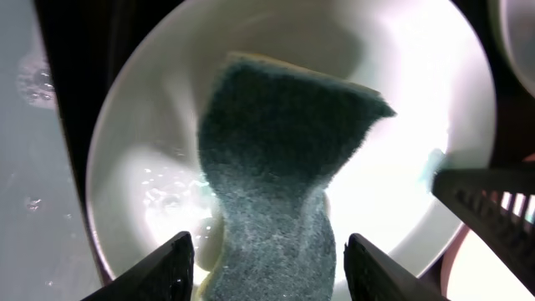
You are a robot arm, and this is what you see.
1. Relative to the TCP, is the plate at column 398, row 46 off to the right? Format: JSON
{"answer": true}
2. In the direction the gripper is pointing, how far off is the plate at column 398, row 46? (in cm) Format: JSON
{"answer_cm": 6.1}
3. Which one, up or down in the camera frame, makes the tool point straight at the plate at column 398, row 46? Format: JSON
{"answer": "up"}
